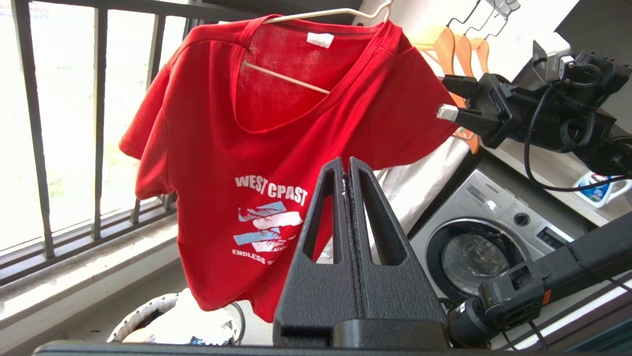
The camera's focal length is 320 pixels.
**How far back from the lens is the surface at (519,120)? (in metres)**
about 0.403 metres

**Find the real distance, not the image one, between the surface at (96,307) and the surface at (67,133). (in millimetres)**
about 694 millimetres

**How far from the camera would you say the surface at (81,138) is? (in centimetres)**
about 82.6 centimetres

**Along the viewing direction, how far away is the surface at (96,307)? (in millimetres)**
about 1140 millimetres

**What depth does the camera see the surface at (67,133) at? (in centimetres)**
about 78.8 centimetres

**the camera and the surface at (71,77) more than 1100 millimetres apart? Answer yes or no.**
no

